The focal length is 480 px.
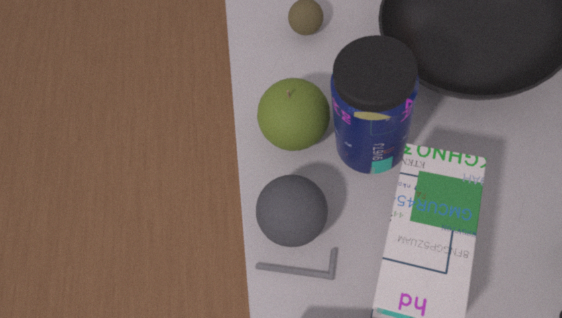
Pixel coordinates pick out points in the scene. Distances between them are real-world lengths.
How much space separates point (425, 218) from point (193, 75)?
1273mm

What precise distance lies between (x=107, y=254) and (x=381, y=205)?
1066 millimetres

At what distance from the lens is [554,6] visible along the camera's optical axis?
0.491 meters

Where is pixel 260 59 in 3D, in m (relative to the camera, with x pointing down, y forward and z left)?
(-0.116, 0.559, 0.024)

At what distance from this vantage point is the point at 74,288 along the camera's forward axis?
130.5 cm

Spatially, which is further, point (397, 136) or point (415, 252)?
point (397, 136)

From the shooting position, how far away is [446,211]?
37.5cm

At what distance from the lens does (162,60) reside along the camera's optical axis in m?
1.587

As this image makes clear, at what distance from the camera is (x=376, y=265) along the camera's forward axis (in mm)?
443

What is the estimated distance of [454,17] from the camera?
21.22 inches

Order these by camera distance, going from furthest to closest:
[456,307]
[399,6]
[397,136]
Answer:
[399,6], [397,136], [456,307]

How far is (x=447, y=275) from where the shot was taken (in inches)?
13.99

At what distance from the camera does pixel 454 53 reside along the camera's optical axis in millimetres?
520

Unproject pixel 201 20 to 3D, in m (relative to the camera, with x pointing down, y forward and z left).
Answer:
(-0.474, 1.635, 0.273)

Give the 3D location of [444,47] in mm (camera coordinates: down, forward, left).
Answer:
(-122, 525, -179)

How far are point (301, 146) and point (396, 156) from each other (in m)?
0.091

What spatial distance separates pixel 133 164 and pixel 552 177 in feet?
3.965

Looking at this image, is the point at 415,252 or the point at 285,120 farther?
the point at 285,120

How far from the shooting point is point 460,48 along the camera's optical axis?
0.521m

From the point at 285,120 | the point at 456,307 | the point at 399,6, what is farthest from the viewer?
the point at 399,6

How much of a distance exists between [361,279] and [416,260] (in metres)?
0.089

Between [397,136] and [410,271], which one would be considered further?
[397,136]

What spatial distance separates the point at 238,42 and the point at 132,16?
1.261 meters
